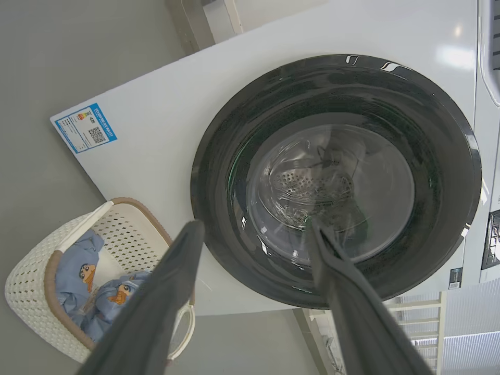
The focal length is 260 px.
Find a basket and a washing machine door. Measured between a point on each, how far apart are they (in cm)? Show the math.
Basket: at (27, 291), depth ~ 31.9 cm
Washing machine door: at (241, 156), depth ~ 41.0 cm
Offset in the image plane ~ 32.5 cm
Depth offset = 41.0 - 31.9 = 9.1 cm
Straight-line distance = sqrt(offset in the image plane**2 + depth offset**2) = sqrt(32.5**2 + 9.1**2) = 33.7 cm
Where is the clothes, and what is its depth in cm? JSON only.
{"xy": [72, 276], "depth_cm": 37.6}
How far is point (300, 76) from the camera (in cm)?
32.9
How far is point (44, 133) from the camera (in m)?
0.449
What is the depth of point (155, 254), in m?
0.521
